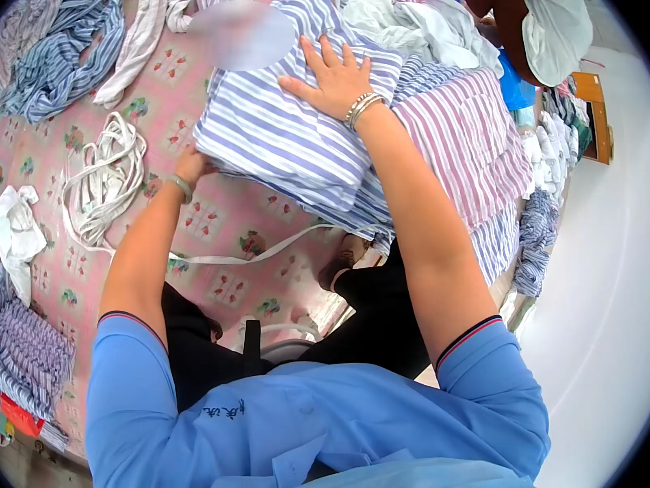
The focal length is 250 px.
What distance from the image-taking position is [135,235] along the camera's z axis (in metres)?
0.243

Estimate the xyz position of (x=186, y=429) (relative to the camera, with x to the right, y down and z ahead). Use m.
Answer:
(-0.109, 0.152, 0.136)

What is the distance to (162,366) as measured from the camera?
0.188 m

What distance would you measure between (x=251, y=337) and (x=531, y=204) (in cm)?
165.7

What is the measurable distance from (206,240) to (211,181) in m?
0.151

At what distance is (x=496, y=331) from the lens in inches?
7.15

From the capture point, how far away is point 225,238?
0.597 m

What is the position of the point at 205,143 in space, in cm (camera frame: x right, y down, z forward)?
(-15.6, -13.4, 28.3)

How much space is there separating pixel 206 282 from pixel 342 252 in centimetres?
38.6

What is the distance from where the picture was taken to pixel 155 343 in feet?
0.644

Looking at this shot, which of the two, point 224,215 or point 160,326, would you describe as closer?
point 160,326

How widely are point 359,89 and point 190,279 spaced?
1.928 feet

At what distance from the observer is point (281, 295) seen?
0.719 meters

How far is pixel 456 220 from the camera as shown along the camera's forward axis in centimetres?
24.9

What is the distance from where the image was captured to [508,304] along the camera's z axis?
4.662 feet

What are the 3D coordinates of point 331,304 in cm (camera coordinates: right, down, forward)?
(2.2, 20.7, 83.4)

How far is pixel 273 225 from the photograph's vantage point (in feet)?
2.124

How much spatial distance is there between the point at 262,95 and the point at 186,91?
1.137 ft

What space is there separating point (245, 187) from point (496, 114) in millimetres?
590
